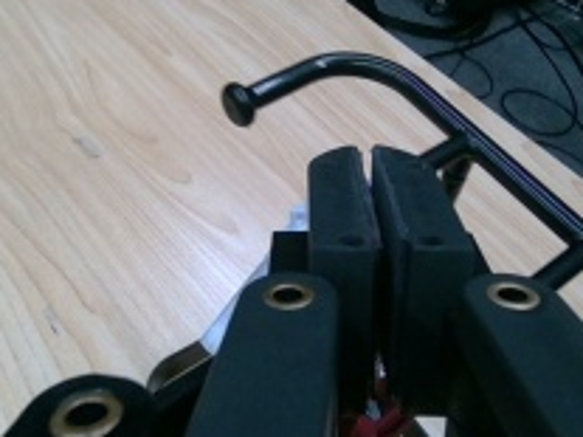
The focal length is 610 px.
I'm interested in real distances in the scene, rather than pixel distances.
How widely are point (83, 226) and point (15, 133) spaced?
0.093 meters

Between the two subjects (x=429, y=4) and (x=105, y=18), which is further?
(x=429, y=4)

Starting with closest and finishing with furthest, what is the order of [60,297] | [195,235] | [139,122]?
[60,297] < [195,235] < [139,122]

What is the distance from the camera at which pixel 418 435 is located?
29.6 centimetres

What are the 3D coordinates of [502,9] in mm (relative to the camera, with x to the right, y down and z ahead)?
(629, -621, 1760)

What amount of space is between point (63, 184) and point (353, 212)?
335mm

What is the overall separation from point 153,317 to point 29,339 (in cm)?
6.2

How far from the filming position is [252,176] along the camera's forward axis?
0.409 m

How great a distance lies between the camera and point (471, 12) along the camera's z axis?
1672 mm

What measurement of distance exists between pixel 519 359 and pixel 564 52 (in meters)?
1.854

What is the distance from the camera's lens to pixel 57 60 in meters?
0.455

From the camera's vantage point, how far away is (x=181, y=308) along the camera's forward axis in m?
0.345

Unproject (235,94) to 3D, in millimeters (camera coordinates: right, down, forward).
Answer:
(-16, -36, 174)

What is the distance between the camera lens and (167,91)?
17.64 inches

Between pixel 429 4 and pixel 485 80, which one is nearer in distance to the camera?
pixel 485 80

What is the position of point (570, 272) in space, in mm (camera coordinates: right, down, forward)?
(70, 13, 151)

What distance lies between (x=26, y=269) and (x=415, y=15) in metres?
1.555

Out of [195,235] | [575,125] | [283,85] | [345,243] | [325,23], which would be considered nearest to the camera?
[345,243]

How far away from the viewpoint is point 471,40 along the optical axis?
165.7cm

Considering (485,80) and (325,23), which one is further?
(485,80)

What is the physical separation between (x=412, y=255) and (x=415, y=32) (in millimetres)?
1675

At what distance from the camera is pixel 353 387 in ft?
0.273

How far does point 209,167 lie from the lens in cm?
40.9
